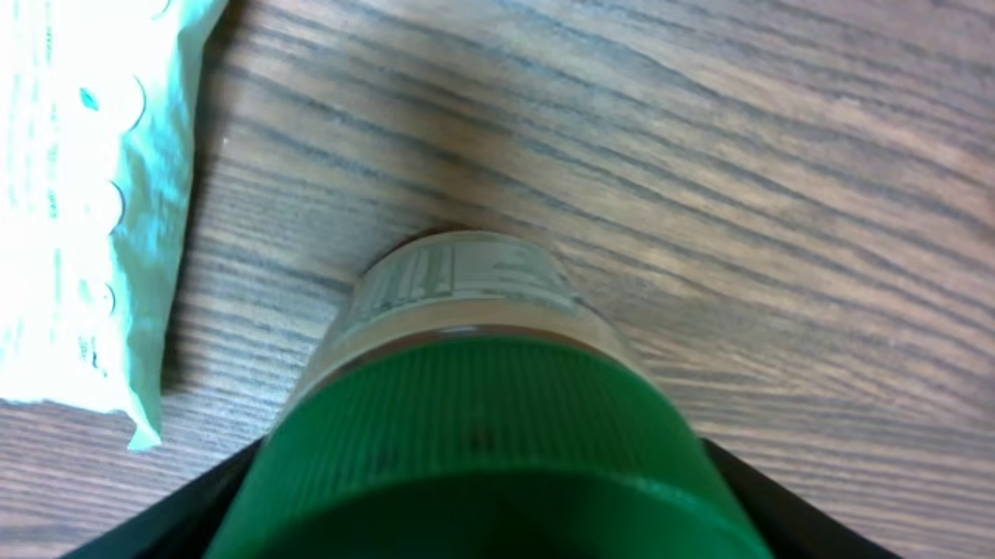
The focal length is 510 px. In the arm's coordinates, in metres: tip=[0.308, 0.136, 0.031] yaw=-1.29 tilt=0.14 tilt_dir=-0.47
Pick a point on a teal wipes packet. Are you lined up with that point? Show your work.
Teal wipes packet: at (98, 55)
Spot straight below the gripper: (478, 363)
Gap right in the picture ~ -0.062 m
Gap up in the picture ~ 0.072 m
Picture right, in the arm's axes = (cos(yaw), sin(yaw)) = (cos(-1.29), sin(-1.29)) = (0.277, -0.961)
Picture up, in the arm's axes = (-sin(yaw), cos(yaw)) = (0.961, 0.277)
Move = gap right * picture right + gap up * picture up = -0.062 * (0.277, -0.961) + 0.072 * (0.961, 0.277) = (0.052, 0.080) m
Target = tip + move = (0.308, 0.136) + (0.052, 0.080) = (0.360, 0.216) m
Length of the move = sqrt(0.052**2 + 0.080**2) = 0.095 m
Lined up (within 0.02 m)? 0.095 >= 0.02, so no
